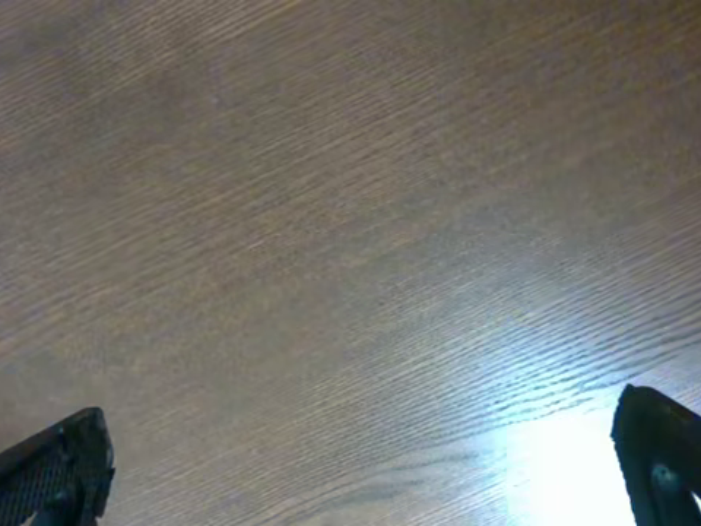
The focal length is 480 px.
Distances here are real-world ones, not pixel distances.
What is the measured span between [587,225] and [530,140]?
59mm

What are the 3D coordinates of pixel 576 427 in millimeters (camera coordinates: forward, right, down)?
(283, 134, 97)

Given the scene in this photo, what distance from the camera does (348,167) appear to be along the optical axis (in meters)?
0.26

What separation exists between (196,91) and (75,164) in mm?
76

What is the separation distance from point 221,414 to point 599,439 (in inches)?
8.80

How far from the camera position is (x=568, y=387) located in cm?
28.0

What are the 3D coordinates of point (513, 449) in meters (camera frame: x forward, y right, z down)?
(0.281, 0.096, 0.110)

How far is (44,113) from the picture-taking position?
0.25m

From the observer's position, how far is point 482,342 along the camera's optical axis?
27.4 centimetres

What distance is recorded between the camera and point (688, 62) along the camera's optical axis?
268 mm

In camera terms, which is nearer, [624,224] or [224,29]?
[224,29]

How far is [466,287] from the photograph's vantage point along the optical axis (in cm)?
27.1

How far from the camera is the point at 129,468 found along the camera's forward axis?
267 mm

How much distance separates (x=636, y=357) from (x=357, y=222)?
0.18 meters

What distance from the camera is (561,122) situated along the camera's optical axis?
266 mm

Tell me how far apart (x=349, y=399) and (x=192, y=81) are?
0.643 ft

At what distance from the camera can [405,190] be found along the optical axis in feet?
0.86

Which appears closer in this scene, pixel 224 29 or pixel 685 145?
pixel 224 29

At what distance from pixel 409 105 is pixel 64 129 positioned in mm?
186

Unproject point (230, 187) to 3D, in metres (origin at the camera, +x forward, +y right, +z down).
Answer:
(0.257, -0.066, -0.041)
